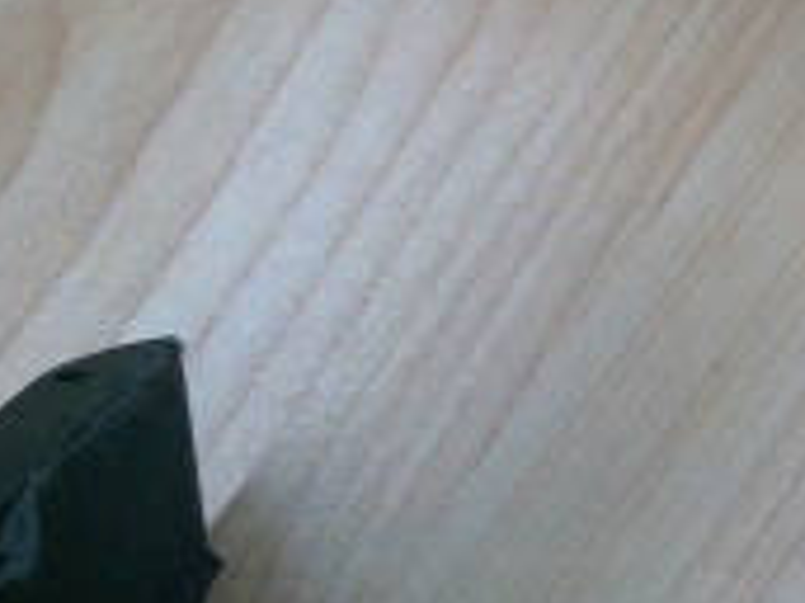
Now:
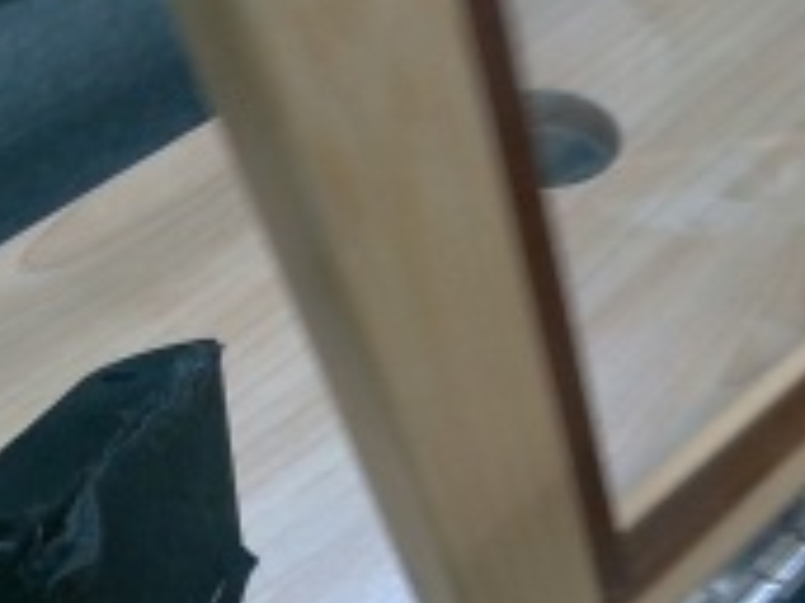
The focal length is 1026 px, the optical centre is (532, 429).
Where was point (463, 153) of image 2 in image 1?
moved
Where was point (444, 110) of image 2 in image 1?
moved
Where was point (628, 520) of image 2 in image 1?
out of view
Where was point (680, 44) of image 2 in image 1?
out of view
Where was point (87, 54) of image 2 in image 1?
out of view
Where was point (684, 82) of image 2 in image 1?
out of view
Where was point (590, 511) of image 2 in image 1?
out of view
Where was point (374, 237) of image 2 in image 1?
out of view
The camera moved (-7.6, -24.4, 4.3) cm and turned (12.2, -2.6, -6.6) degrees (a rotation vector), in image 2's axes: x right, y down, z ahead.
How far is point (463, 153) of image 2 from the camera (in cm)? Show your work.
Same point in image 1: it moved, so can't triangulate
Depth ≈ 8.5 cm
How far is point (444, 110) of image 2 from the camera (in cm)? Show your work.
Same point in image 1: it moved, so can't triangulate
Depth ≈ 8.2 cm
